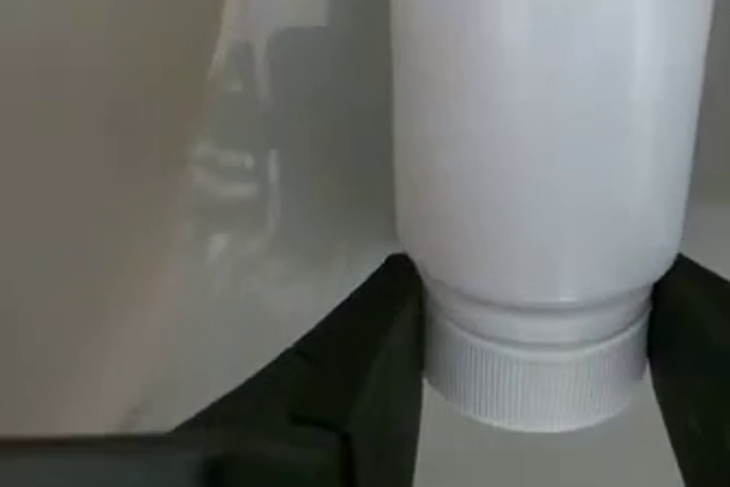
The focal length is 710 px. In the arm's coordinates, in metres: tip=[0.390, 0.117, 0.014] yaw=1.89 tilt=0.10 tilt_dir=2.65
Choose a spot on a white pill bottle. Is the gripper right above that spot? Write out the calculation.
White pill bottle: pixel (554, 79)
Spot straight below the gripper: (525, 274)
Offset right in the image ≈ -0.001 m
Offset up in the image ≈ 0.034 m
Image right, in the arm's axes = (cos(yaw), sin(yaw)) = (cos(1.89), sin(1.89)) = (-0.314, 0.949)
Image up, in the arm's axes = (-sin(yaw), cos(yaw)) = (-0.949, -0.314)
Move = offset right × image right + offset up × image up = -0.001 × (-0.314, 0.949) + 0.034 × (-0.949, -0.314) = (-0.032, -0.012) m
Target = tip + move = (0.390, 0.117) + (-0.032, -0.012) = (0.358, 0.105) m
Length of the move = √((-0.032)² + (-0.012)²) = 0.034 m
Lined up (within 0.02 m)? 0.034 ≥ 0.02, so no
